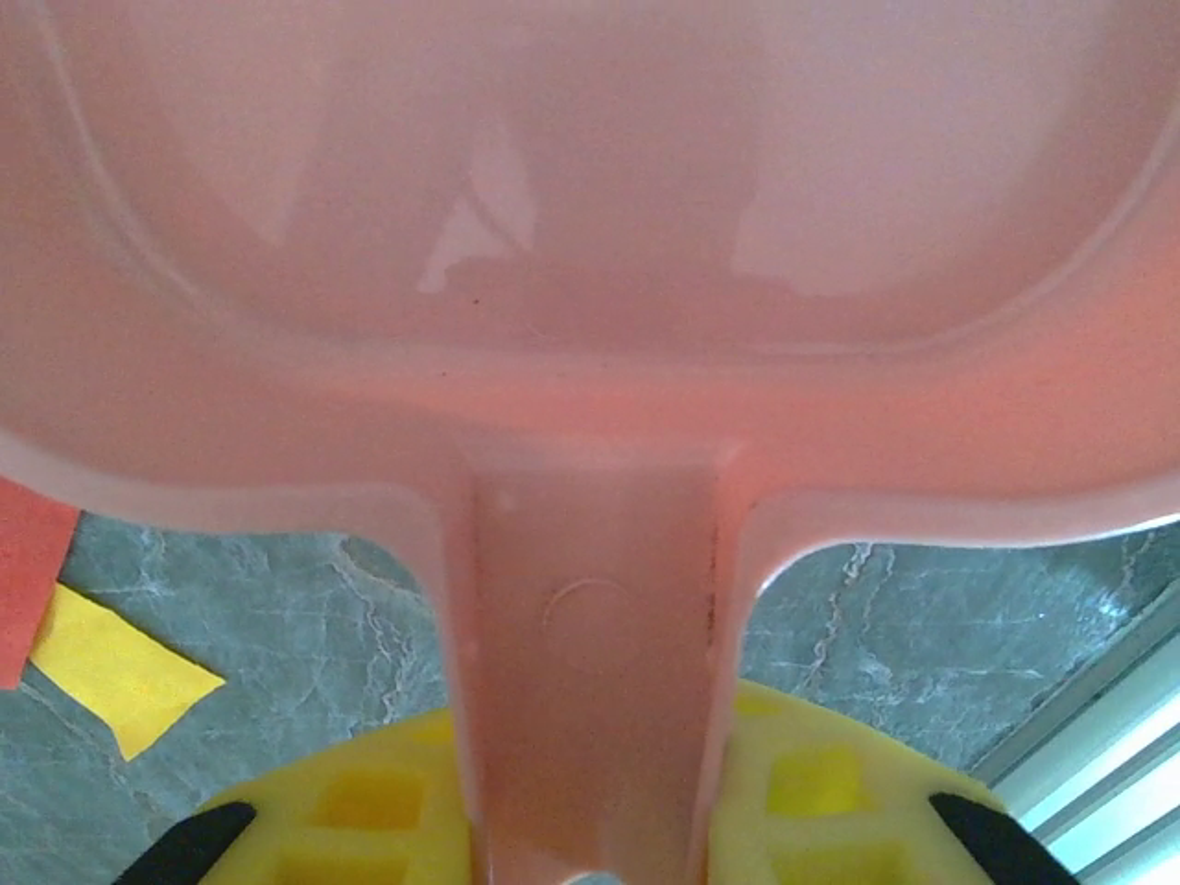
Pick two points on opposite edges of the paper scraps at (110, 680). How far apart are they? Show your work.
Actual span ≈ 3.6 cm
Opposite edges: (39, 636), (176, 720)
Span in the image = √((176 - 39)² + (720 - 636)²) = 161 px
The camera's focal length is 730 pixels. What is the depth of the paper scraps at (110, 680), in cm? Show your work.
Depth = focal length · actual span / span in the image = 730 · 3.6 / 161 = 16.3 cm
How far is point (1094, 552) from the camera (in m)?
0.145
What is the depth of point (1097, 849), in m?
0.217
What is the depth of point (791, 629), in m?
0.158
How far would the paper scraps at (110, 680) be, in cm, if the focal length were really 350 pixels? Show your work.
Depth = focal length · actual span / span in the image = 350 · 3.6 / 161 = 7.8 cm
